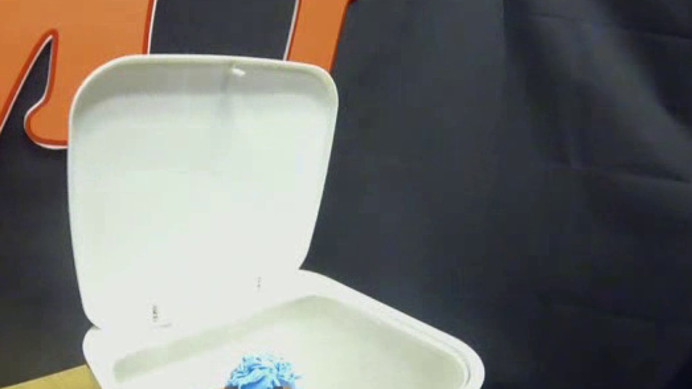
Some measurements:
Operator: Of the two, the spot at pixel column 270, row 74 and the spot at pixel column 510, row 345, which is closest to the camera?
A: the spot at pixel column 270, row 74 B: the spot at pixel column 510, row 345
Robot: A
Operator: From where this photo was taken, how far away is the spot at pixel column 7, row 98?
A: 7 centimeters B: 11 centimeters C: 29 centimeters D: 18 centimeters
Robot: C
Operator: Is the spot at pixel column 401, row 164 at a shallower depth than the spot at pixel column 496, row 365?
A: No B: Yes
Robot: B
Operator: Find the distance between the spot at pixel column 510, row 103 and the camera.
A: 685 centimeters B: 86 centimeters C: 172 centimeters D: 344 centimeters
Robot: B
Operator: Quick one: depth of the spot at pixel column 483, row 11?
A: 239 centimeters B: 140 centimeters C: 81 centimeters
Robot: C
